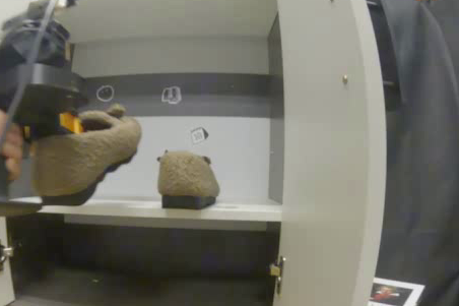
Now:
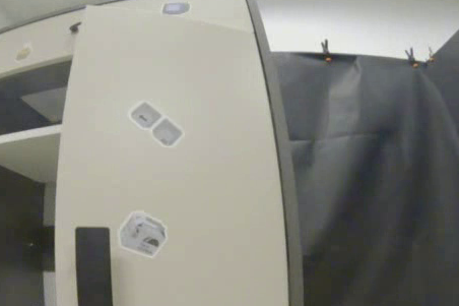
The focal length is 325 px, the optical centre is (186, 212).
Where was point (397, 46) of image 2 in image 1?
out of view
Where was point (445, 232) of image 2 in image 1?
[433, 137]
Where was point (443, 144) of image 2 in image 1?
[436, 66]
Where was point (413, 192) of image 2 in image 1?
[406, 98]
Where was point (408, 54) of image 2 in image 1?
out of view
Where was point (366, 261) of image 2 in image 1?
hidden
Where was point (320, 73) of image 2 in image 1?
out of view
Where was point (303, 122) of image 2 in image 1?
hidden
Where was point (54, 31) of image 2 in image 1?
out of view
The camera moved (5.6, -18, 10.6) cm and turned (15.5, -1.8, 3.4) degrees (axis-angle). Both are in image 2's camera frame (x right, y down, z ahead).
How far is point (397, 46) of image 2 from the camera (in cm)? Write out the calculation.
In image 1: out of view, so can't triangulate
Depth by eye: about 101.7 cm
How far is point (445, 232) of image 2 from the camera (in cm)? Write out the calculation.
In image 1: (433, 137)
Lens distortion: too large to triangulate
Depth by eye: about 79.5 cm
